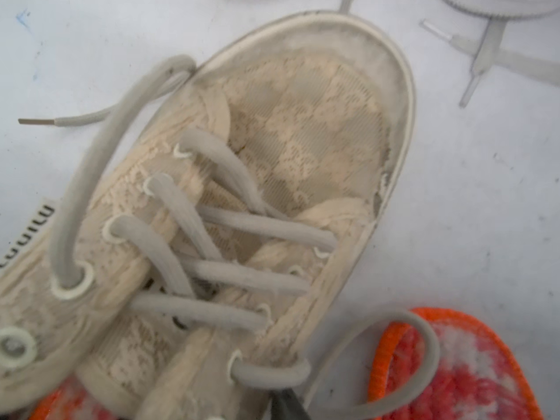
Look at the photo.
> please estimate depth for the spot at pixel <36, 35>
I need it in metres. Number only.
0.182
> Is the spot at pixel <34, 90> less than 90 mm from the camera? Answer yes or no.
no
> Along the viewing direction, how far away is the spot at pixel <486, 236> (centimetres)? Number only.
17.1
